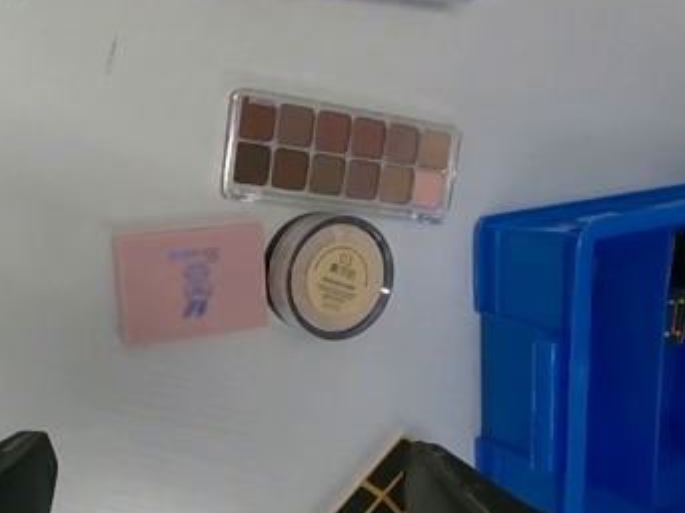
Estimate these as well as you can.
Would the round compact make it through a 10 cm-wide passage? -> Yes
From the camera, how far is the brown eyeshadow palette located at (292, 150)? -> The depth of the brown eyeshadow palette located at (292, 150) is 38.3 cm.
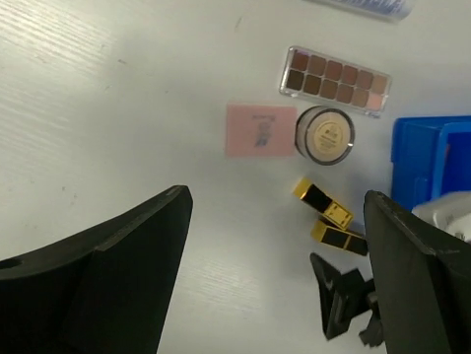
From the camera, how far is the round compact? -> The depth of the round compact is 40.8 cm.
